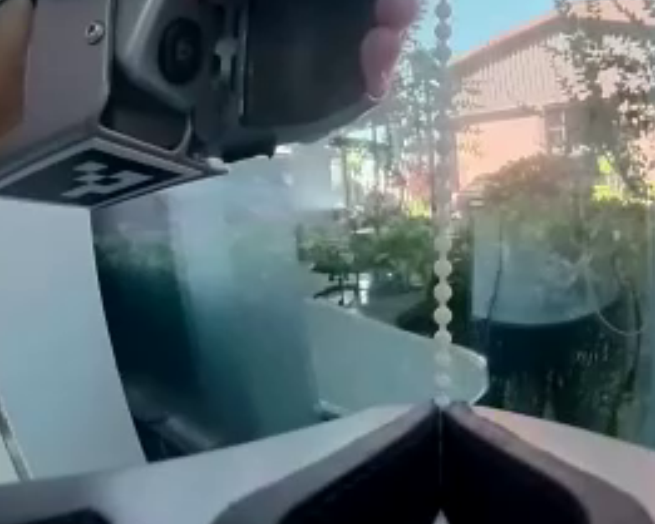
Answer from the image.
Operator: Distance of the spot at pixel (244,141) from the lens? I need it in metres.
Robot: 0.139 metres
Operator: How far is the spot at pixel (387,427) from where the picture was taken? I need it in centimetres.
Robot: 7.5 centimetres
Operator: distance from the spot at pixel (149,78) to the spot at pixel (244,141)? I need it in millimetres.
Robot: 40 millimetres
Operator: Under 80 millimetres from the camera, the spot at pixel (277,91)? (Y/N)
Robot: N
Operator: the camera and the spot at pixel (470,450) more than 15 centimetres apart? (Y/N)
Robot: N
